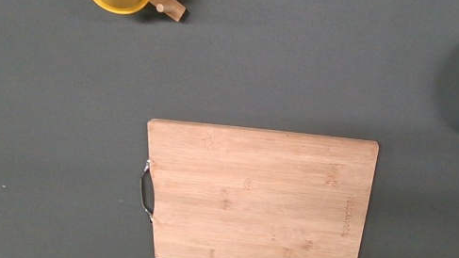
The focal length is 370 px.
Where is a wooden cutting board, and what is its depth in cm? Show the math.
Location: (251, 200)
Edges: (154, 189), (366, 212)
Apparent span = √((366 - 154)² + (212 - 189)²) = 213 px
Actual span ≈ 32.4 cm
Distance = focal length · actual span / apparent span = 370 · 32.4 / 213 = 56.3 cm
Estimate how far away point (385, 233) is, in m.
0.569
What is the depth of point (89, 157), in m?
0.563
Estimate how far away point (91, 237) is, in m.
0.617
